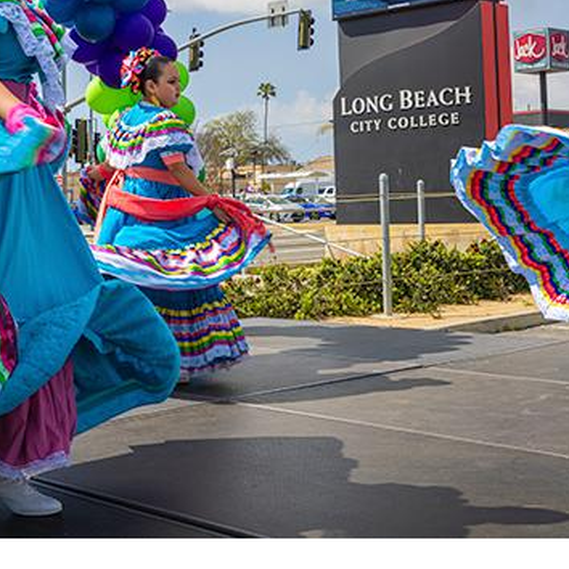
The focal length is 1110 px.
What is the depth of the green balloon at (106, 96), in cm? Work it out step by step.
Endpoints: (86, 87), (132, 104)
Actual size ≈ 35.1 cm
Size in the image = √((132 − 86)² + (104 − 87)²) = 49 px
Depth = focal length × actual size ÷ size in the image = 1110 × 35.1 ÷ 49 = 795.1 cm
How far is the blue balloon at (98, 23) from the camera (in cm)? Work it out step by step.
Endpoints: (74, 23), (116, 23)
Actual size ≈ 27.7 cm
Size in the image = 116 − 74 = 42 px
Depth = focal length × actual size ÷ size in the image = 1110 × 27.7 ÷ 42 = 732.1 cm
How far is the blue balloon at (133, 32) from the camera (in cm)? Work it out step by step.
Endpoints: (113, 32), (154, 32)
Actual size ≈ 28.1 cm
Size in the image = 154 − 113 = 41 px
Depth = focal length × actual size ÷ size in the image = 1110 × 28.1 ÷ 41 = 760.8 cm
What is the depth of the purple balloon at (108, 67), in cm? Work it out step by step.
Endpoints: (114, 47), (107, 85)
Actual size ≈ 26.4 cm
Size in the image = √((114 − 107)² + (85 − 47)²) = 39 px
Depth = focal length × actual size ÷ size in the image = 1110 × 26.4 ÷ 39 = 751.4 cm
